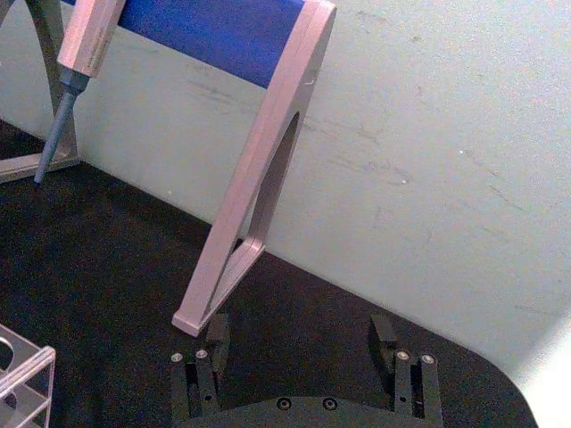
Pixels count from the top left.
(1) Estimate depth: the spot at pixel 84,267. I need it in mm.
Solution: 321mm
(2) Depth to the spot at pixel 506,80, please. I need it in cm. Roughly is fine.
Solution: 33cm
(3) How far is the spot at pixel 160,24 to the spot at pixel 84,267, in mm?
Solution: 222mm
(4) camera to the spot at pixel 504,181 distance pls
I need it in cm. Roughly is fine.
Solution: 36cm
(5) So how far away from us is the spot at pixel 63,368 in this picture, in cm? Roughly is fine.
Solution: 24cm
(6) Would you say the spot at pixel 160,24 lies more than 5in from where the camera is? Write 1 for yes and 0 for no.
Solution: 1
